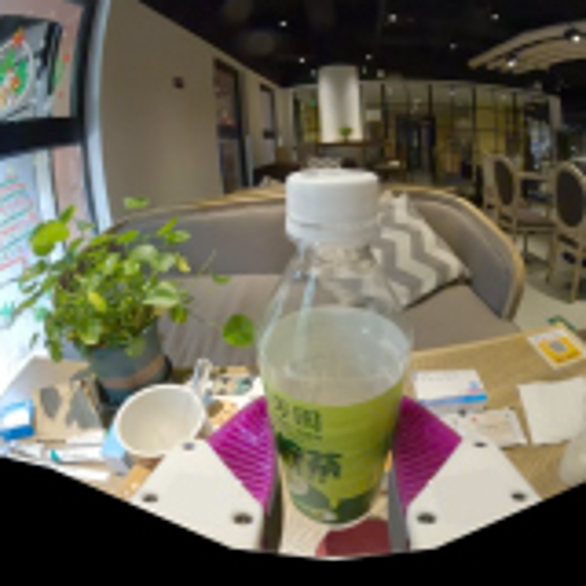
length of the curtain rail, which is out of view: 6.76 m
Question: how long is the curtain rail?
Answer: the curtain rail is 6.76 m long.

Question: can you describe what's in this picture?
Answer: a gripper with purple fingers holds a drink bottle over a cluttered wooden table, with a leafy potted plant, a white cup and a grey sofa behind it.

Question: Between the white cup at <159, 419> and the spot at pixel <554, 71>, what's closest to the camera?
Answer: white cup at <159, 419>

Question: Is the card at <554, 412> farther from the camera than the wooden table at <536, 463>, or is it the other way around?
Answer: card

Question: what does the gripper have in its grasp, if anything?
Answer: it's got a clear plastic bottle with a white cap and a green label.

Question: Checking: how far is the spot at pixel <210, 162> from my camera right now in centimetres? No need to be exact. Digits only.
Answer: 299

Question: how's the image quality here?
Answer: blurry and low-res

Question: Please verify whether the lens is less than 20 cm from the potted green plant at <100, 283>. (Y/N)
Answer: N.

